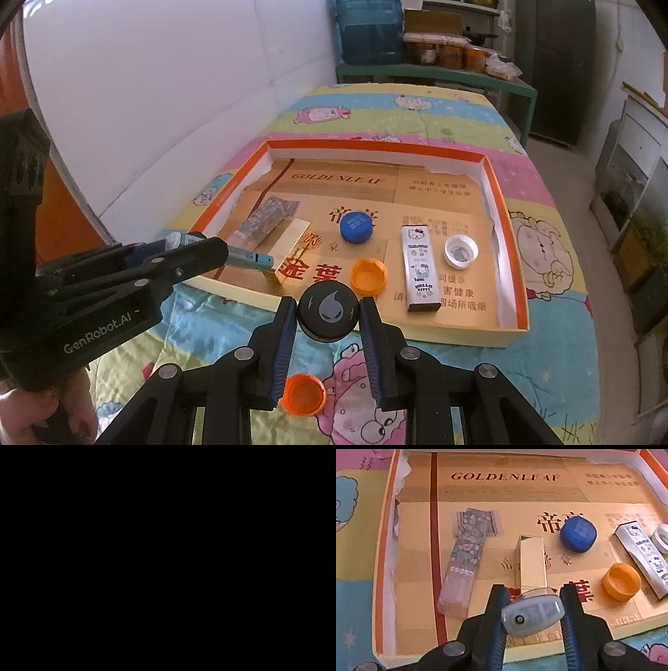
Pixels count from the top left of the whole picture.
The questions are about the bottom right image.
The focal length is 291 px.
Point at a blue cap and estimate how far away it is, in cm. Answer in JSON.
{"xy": [576, 534], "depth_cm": 23.5}
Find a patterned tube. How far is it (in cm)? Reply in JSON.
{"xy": [466, 555], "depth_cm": 18.8}
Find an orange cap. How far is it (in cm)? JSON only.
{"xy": [619, 583], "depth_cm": 22.0}
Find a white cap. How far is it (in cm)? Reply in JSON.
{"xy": [666, 540], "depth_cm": 26.9}
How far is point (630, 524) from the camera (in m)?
0.261
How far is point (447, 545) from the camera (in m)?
0.210
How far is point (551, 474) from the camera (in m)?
0.313
